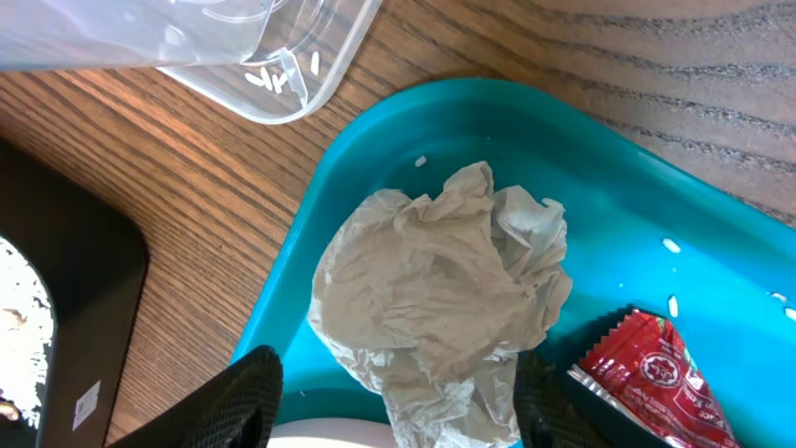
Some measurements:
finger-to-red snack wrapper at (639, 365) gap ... 7.1cm.
